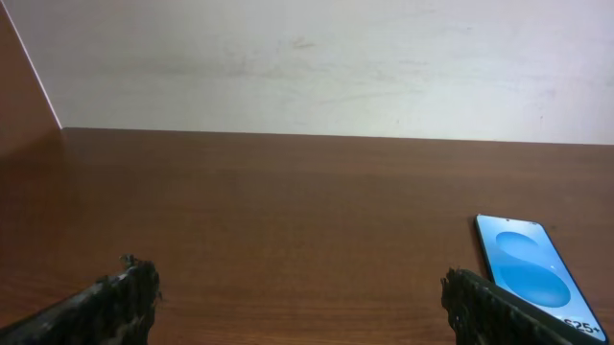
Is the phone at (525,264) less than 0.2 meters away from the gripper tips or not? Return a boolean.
False
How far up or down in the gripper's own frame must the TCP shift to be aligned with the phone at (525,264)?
0.155 meters down
